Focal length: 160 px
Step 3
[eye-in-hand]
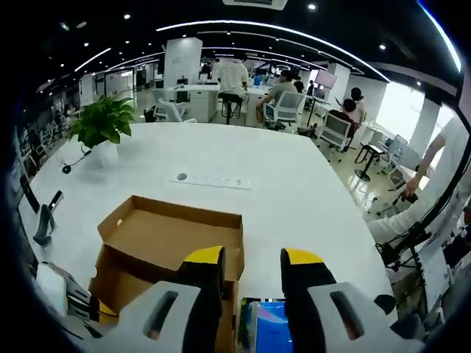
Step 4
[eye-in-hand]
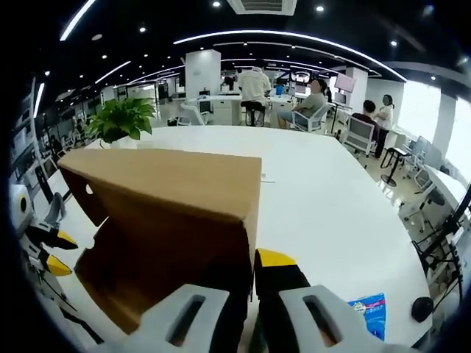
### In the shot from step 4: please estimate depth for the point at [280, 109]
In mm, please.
2688 millimeters

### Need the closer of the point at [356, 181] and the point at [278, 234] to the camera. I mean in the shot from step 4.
the point at [278, 234]

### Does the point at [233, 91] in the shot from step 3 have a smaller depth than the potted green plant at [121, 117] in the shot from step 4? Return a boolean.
false

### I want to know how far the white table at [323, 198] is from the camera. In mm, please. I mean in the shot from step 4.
418 millimeters

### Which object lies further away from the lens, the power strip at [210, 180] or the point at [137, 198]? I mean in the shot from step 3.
the power strip at [210, 180]

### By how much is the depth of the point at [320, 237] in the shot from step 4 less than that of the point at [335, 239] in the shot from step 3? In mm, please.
91 millimeters

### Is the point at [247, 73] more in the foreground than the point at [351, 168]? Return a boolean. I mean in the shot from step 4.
false

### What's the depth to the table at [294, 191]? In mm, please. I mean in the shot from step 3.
553 millimeters

